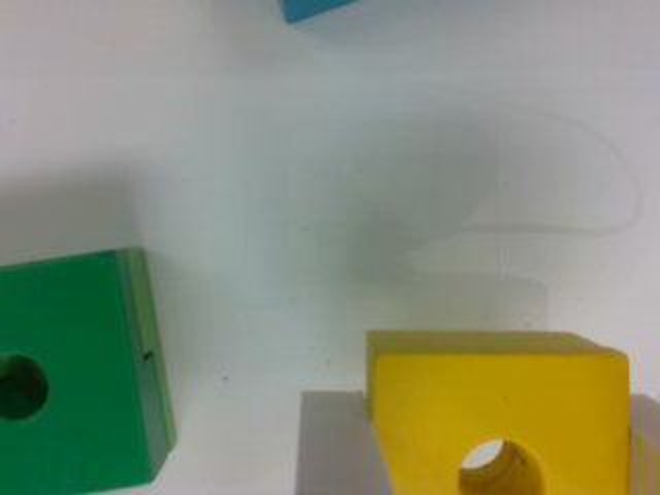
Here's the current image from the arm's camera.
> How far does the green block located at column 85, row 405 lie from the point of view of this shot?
around 16.0cm
